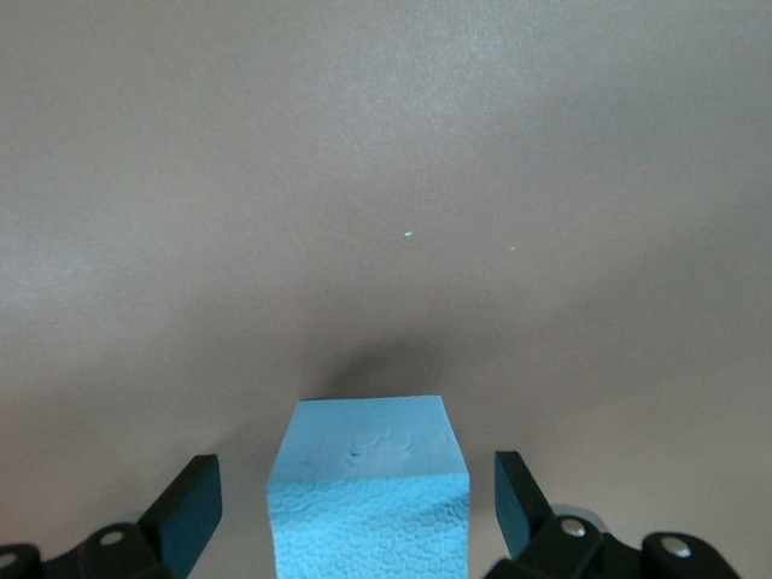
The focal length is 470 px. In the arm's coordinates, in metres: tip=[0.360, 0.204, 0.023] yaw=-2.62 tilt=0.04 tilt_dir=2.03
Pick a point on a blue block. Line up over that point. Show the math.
Blue block: at (368, 483)
Going straight down, the gripper lands at: (358, 461)
Error right in the picture ≈ 0.004 m
Error up in the picture ≈ 0.008 m, after correcting for the viewing angle (in raw pixels, the point is below the landing spot)
Picture right, in the arm's axes = (cos(yaw), sin(yaw)) = (cos(-2.62), sin(-2.62)) = (-0.867, -0.498)
Picture up, in the arm's axes = (-sin(yaw), cos(yaw)) = (0.498, -0.867)
Move = error right × picture right + error up × picture up = 0.004 × (-0.867, -0.498) + 0.008 × (0.498, -0.867) = (0.001, -0.009) m
Target = tip + move = (0.360, 0.204) + (0.001, -0.009) = (0.361, 0.195) m
Length of the move = √(0.001² + (-0.009)²) = 0.009 m
Lined up before the move (within 0.02 m)? 0.009 < 0.02, so yes
